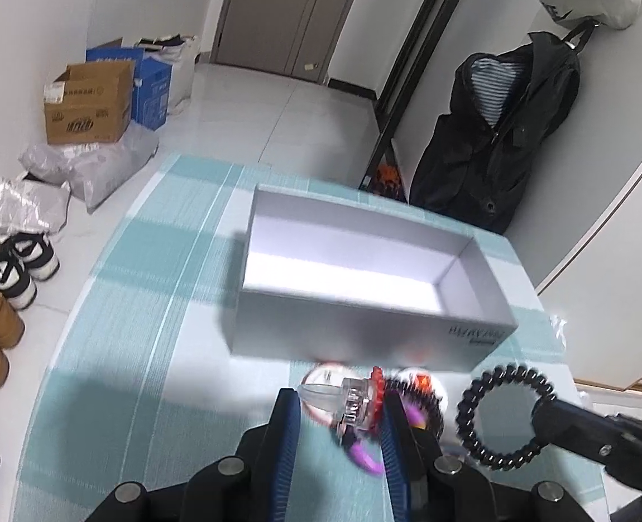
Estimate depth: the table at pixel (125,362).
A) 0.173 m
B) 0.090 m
A) 0.173 m

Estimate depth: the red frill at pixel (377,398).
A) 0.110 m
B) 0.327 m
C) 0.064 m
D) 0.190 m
A) 0.110 m

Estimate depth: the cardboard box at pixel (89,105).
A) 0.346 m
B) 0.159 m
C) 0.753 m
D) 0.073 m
C) 0.753 m

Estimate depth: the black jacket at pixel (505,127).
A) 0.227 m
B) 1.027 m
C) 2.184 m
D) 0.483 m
D) 0.483 m

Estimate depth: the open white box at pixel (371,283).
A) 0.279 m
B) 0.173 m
A) 0.279 m

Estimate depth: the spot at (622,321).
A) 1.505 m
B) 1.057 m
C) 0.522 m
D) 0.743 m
C) 0.522 m

